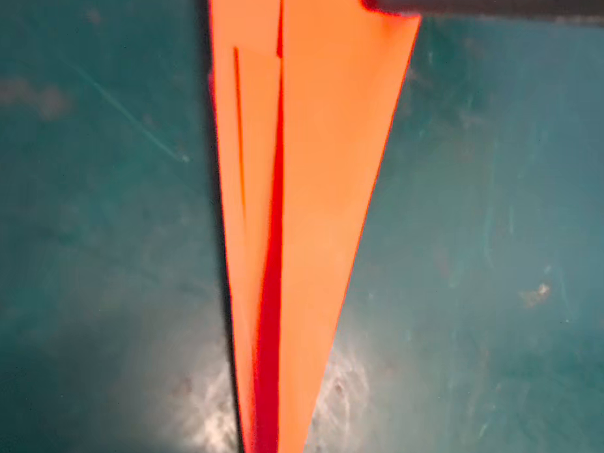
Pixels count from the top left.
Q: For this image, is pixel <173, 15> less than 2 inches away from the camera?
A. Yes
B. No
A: B
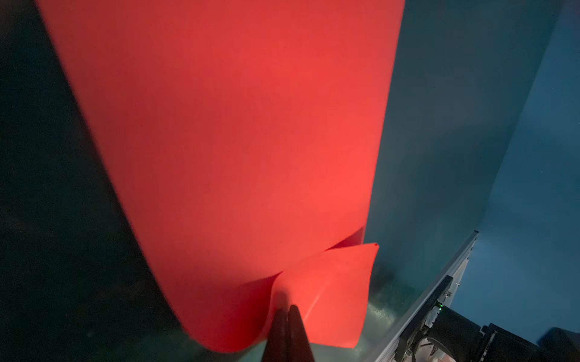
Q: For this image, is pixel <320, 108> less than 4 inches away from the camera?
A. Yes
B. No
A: A
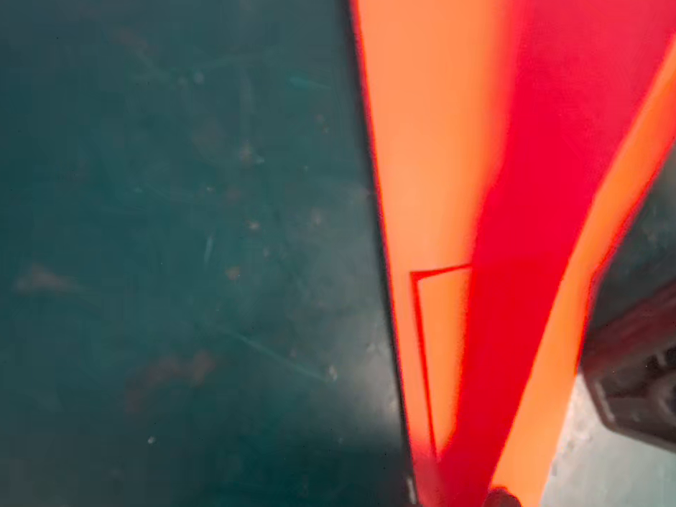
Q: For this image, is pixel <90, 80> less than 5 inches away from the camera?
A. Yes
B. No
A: A
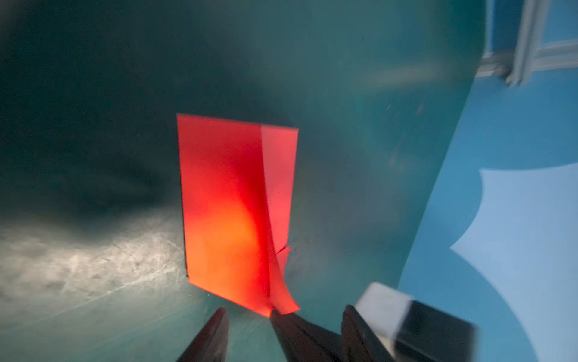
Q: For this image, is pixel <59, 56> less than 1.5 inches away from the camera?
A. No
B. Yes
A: A
